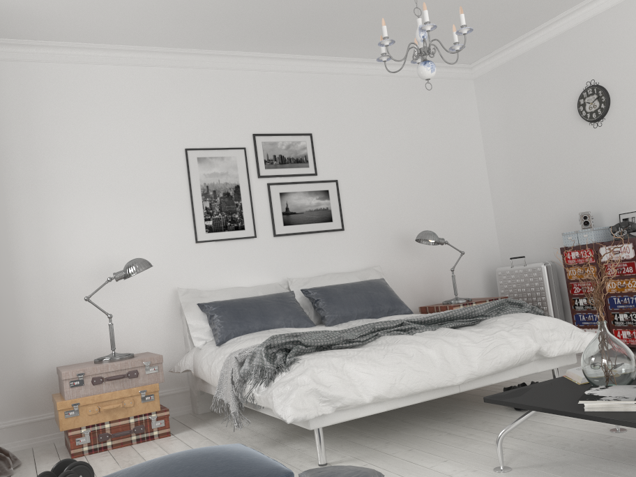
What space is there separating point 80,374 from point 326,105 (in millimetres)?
3306

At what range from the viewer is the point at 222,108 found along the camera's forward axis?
5446 mm

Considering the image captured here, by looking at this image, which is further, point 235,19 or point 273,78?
point 273,78

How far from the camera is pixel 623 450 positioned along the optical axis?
2.75 metres

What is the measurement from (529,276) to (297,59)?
3.02m

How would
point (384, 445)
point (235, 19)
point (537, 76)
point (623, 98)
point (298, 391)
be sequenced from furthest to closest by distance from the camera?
point (537, 76), point (623, 98), point (235, 19), point (384, 445), point (298, 391)

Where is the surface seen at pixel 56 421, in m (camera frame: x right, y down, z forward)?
(-1.76, 1.24, 4.19)

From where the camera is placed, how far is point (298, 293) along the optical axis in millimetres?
5300

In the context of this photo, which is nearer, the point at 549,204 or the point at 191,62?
the point at 191,62

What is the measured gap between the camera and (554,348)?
3637 millimetres

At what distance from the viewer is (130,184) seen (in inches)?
197

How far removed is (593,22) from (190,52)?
352 centimetres

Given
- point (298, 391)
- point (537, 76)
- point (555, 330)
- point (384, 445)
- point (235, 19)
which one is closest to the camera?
point (298, 391)

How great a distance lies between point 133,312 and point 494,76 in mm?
4346

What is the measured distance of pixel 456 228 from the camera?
6.44m

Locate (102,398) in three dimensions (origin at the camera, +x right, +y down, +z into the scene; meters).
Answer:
(-1.41, 1.05, 4.06)

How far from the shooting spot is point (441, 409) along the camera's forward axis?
13.1 feet

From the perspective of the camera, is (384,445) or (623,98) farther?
(623,98)

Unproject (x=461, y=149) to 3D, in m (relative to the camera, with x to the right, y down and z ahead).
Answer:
(1.53, -0.95, 6.60)

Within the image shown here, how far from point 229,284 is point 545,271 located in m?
2.95

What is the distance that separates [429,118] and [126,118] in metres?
3.08

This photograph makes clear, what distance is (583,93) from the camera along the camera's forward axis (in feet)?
18.1

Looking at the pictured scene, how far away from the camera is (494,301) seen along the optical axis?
161 inches
